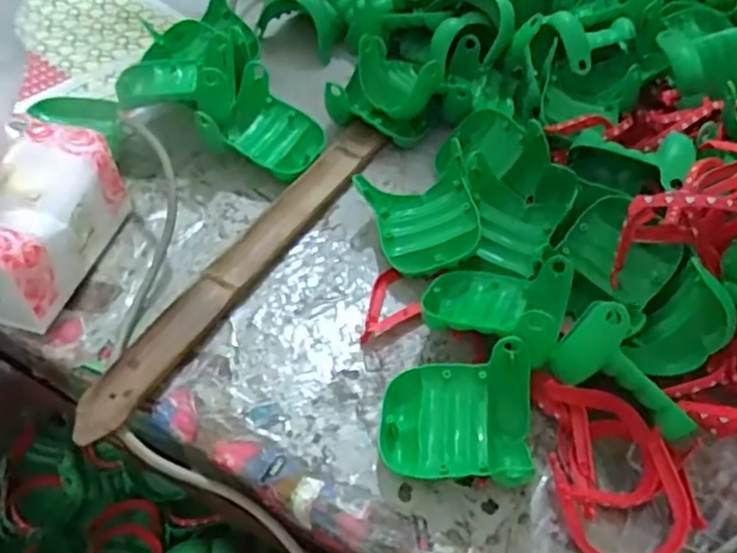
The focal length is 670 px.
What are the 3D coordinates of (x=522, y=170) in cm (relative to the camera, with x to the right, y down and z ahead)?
(13.3, -9.1, 57.5)

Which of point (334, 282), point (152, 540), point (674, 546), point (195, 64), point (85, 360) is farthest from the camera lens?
point (152, 540)

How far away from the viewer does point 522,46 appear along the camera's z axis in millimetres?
655

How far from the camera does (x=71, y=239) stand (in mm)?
476

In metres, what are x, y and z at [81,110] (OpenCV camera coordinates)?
(-0.256, -0.148, 0.615)

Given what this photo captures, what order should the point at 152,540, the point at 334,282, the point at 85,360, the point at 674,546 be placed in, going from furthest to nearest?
the point at 152,540
the point at 334,282
the point at 85,360
the point at 674,546

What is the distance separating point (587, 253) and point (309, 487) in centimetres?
26.7

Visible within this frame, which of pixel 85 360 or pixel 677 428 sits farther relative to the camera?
pixel 85 360

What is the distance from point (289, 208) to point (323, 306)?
10.2 centimetres

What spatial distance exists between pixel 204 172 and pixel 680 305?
40.3cm

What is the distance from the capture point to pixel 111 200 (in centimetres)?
52.0

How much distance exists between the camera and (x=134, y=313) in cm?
49.6

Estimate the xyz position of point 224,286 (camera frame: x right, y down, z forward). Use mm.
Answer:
(-106, 8, 502)

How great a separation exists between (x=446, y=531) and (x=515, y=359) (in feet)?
0.381

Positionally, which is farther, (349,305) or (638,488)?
(349,305)

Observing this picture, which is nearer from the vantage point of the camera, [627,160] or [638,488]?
[638,488]

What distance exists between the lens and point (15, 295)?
1.477 ft

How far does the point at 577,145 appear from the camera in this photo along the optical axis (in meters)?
0.557

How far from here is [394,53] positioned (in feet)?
2.416

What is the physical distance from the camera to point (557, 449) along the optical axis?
445mm

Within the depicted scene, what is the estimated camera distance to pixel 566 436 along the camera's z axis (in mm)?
445

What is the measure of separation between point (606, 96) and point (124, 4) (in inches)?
20.63

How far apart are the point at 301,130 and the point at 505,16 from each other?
0.757 ft
